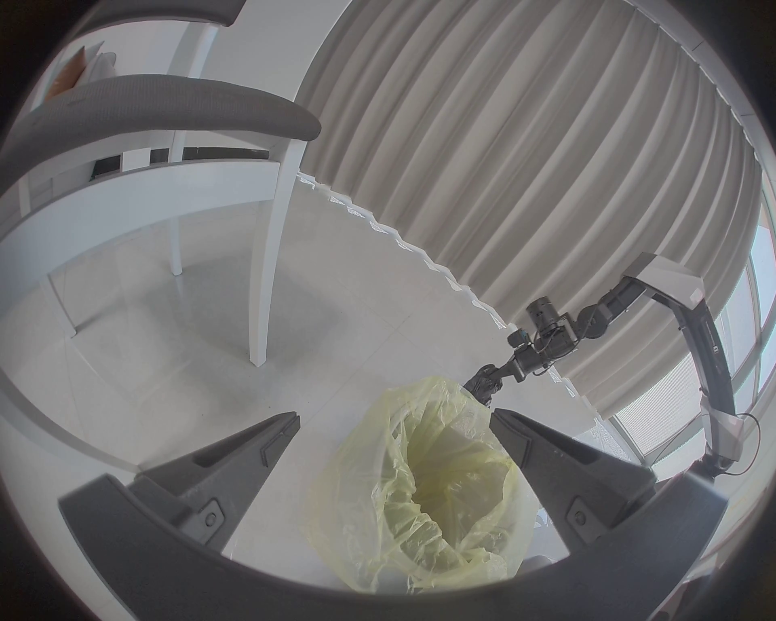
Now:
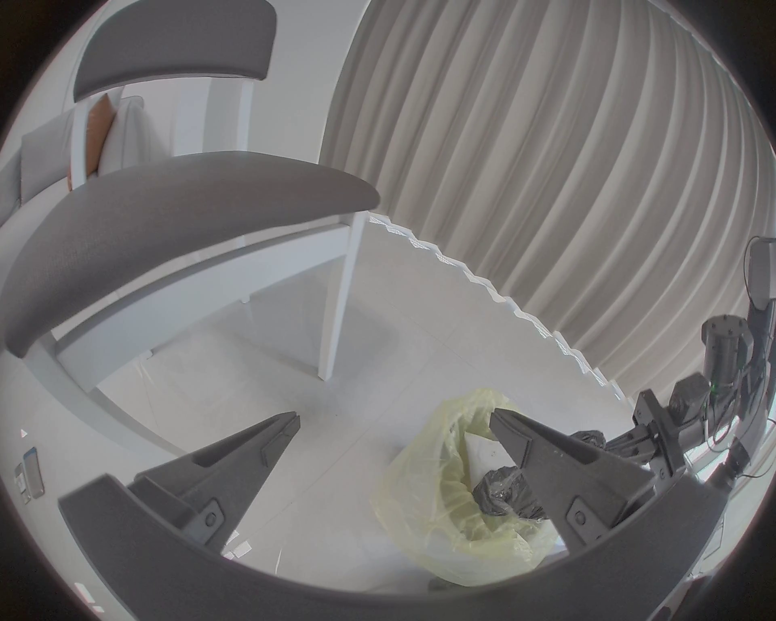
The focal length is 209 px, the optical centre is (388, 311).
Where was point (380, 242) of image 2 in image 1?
[338, 222]
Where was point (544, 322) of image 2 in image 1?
[500, 313]
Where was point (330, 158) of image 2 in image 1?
hidden
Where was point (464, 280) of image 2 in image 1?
[422, 267]
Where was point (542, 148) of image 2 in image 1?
[515, 142]
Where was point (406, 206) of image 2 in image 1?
[370, 188]
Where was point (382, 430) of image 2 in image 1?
[323, 424]
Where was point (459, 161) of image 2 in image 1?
[428, 145]
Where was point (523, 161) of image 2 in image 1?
[493, 153]
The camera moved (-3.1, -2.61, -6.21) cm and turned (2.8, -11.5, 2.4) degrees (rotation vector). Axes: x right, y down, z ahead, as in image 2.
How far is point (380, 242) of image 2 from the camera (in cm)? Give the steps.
In image 1: (338, 222)
Lens distortion: small
Corrected for the turn = (338, 222) rotated by (-2.8, 11.5, -2.4) degrees = (378, 237)
Parallax in y = 237 - 242 = -5 px, too small to triangulate
Depth by eye ≈ 124.9 cm
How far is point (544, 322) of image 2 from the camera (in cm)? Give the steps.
In image 1: (500, 313)
Lens distortion: too large to triangulate
Depth by eye ≈ 110.3 cm
